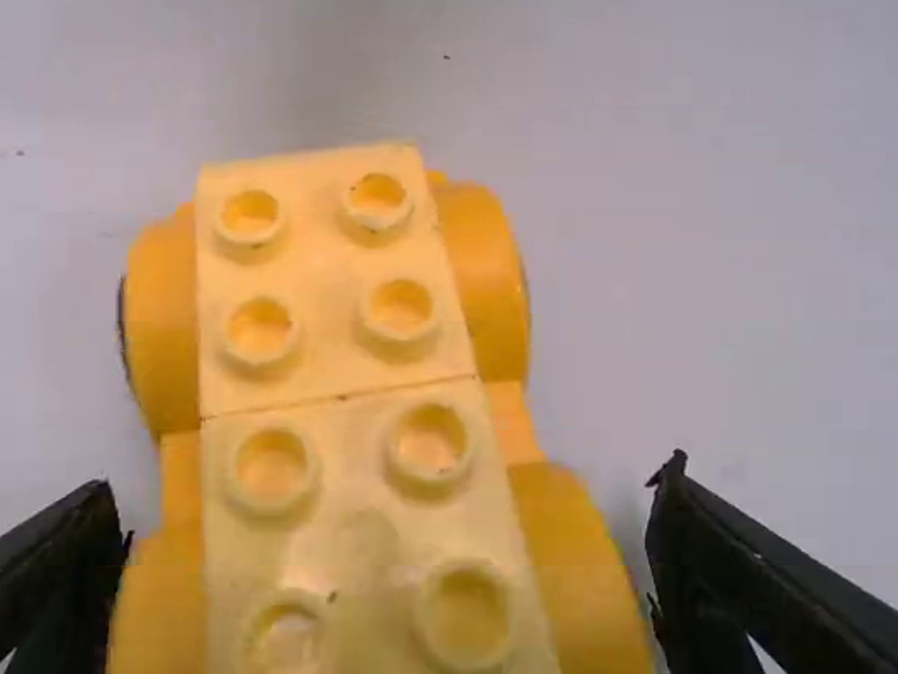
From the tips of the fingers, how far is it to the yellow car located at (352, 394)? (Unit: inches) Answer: The gap from the gripper tips to the yellow car located at (352, 394) is around 1.2 inches.
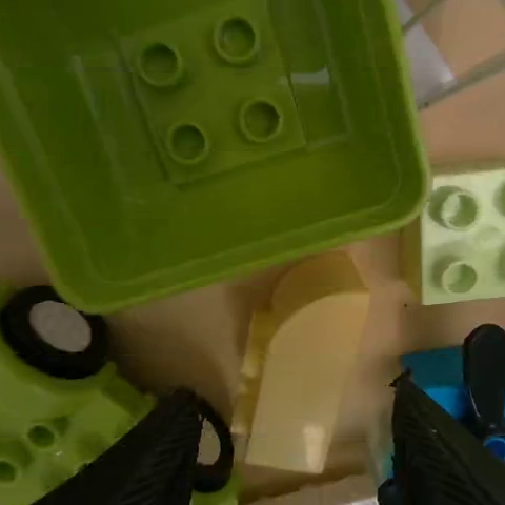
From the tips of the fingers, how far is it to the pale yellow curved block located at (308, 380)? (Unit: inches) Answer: The gap from the gripper tips to the pale yellow curved block located at (308, 380) is around 0.3 inches.
